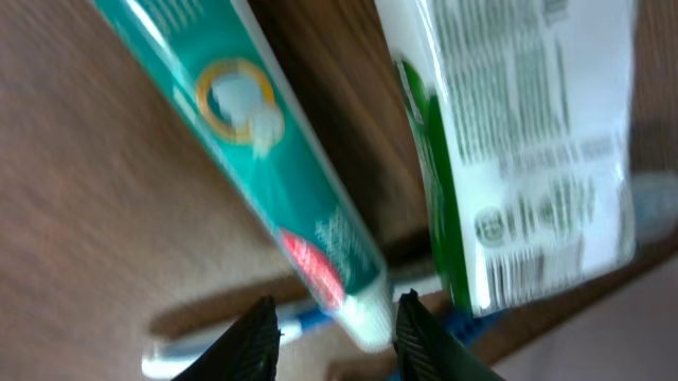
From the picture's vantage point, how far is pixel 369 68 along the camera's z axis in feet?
0.303

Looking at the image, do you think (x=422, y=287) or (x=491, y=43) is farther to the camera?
(x=422, y=287)

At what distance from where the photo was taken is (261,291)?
113mm

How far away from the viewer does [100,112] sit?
0.266ft

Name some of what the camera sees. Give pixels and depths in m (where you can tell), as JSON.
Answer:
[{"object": "packet", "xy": [520, 159], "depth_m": 0.077}, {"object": "teal toothpaste tube", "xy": [265, 148], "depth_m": 0.074}, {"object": "toothbrush", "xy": [201, 347]}]

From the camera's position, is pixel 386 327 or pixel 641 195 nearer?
pixel 386 327

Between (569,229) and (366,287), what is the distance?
0.053 m

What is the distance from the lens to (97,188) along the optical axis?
88 mm

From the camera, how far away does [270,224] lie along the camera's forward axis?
0.261 feet

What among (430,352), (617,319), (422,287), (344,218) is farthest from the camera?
(617,319)

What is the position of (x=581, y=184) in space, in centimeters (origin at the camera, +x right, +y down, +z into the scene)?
(5.7, -0.2, 8.1)

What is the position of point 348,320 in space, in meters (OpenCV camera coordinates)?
(0.002, 0.035, 0.093)

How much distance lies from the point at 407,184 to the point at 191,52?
71 millimetres

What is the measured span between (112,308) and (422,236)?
0.329 ft

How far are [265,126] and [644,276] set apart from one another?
0.632ft

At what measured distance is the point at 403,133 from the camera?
0.336ft

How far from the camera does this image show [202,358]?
0.203 ft

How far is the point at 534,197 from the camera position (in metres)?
0.081
